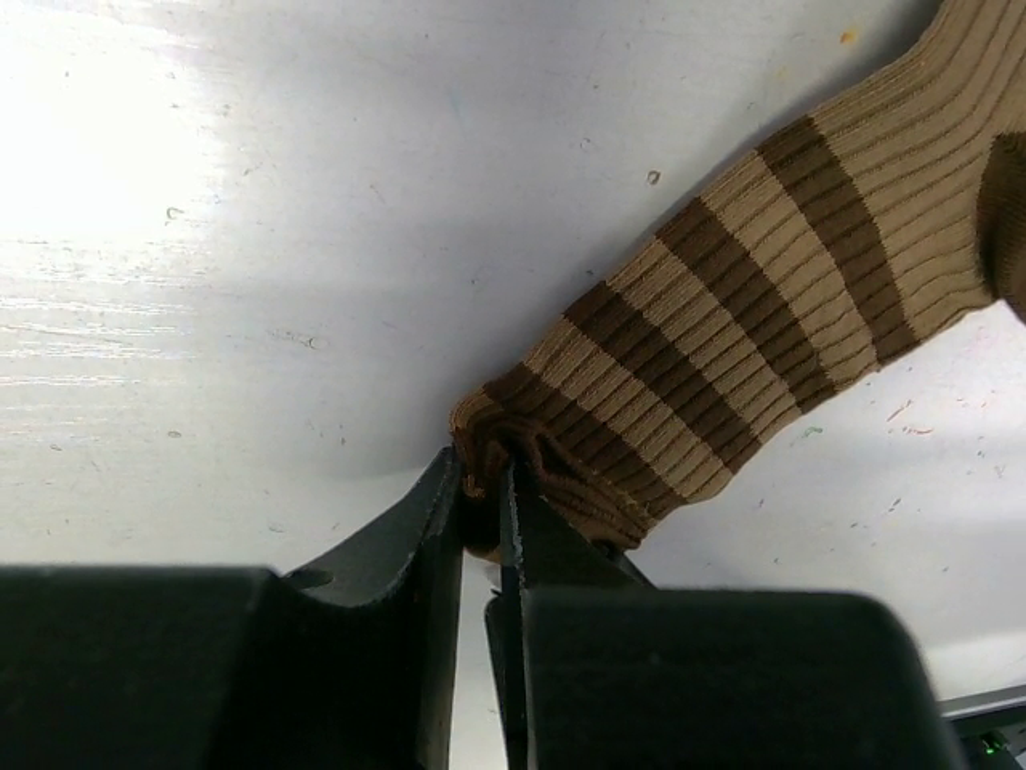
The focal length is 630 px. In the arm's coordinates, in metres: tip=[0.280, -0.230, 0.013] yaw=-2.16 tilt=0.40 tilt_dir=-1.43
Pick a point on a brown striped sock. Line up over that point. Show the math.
Brown striped sock: at (868, 225)
Spot straight below the gripper: (485, 463)
Offset right in the image ≈ 0.086 m
Offset up in the image ≈ 0.051 m
Image right, in the arm's axes = (cos(yaw), sin(yaw)) = (cos(-2.16), sin(-2.16)) = (-0.556, -0.831)
Image up, in the arm's axes = (-sin(yaw), cos(yaw)) = (0.831, -0.556)
Move = offset right × image right + offset up × image up = 0.086 × (-0.556, -0.831) + 0.051 × (0.831, -0.556) = (-0.005, -0.100) m
Goal = tip + move = (0.280, -0.230) + (-0.005, -0.100) = (0.275, -0.330) m
Distance to move = √((-0.005)² + (-0.100)²) = 0.100 m
Lined up before moving (within 0.02 m)? 0.100 ≥ 0.02, so no
